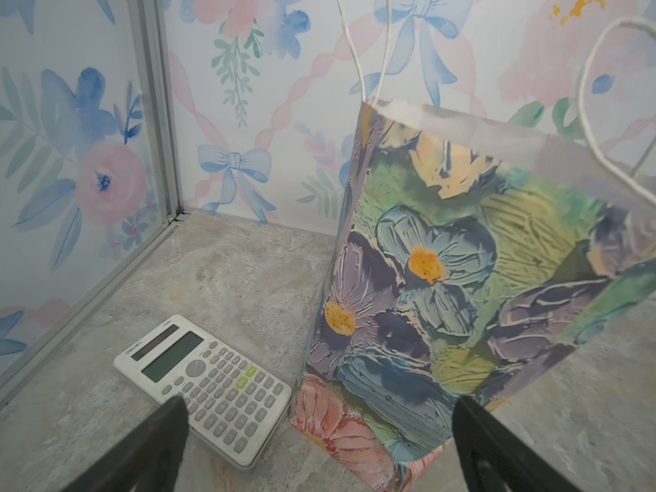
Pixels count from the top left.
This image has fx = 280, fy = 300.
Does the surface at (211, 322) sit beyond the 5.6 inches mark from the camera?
yes
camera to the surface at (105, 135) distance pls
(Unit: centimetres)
39.5 centimetres
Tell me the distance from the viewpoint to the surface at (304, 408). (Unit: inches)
10.1 inches
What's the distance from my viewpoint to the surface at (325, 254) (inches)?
20.0 inches
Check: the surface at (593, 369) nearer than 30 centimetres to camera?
no
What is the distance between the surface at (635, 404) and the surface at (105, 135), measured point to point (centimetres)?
80.9 centimetres
